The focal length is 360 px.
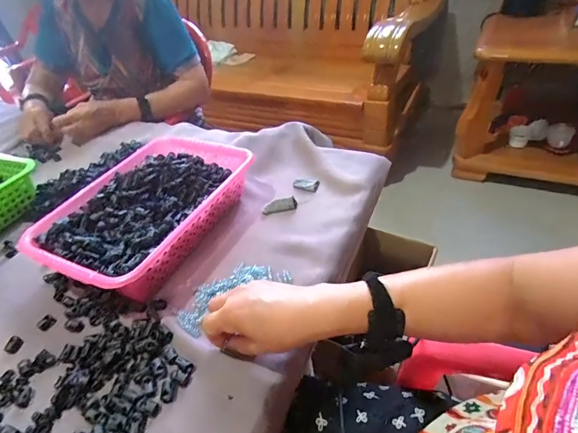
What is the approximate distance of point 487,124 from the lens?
5.033 ft

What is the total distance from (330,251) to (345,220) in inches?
2.95

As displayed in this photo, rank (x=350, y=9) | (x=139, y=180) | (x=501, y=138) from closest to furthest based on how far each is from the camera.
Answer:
(x=139, y=180)
(x=501, y=138)
(x=350, y=9)

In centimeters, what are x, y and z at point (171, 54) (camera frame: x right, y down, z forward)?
(-32.0, -44.3, 99.4)

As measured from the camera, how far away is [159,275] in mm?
474

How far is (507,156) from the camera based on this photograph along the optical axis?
1.388 m

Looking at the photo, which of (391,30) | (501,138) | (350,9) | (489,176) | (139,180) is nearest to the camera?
(139,180)

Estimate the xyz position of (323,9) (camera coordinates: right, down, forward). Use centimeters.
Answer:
(20.3, -121.9, 214.6)

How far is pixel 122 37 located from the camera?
975mm

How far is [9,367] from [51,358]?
0.049 m

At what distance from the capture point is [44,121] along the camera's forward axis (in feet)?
2.852

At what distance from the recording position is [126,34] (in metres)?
0.968

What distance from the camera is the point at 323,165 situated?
66.5 cm

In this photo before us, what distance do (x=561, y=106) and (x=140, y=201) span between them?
152.5cm

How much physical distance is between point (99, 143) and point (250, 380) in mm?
703

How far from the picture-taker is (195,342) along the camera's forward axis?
0.422 metres

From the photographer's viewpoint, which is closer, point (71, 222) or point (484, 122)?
point (71, 222)

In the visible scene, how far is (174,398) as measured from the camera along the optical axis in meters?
0.381

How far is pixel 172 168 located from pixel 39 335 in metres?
0.298

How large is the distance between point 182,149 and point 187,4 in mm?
2331

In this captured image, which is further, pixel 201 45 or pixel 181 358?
pixel 201 45

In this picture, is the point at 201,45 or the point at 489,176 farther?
the point at 489,176

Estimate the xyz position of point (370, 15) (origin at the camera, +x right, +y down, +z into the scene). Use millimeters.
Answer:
(485, -1194, 2162)
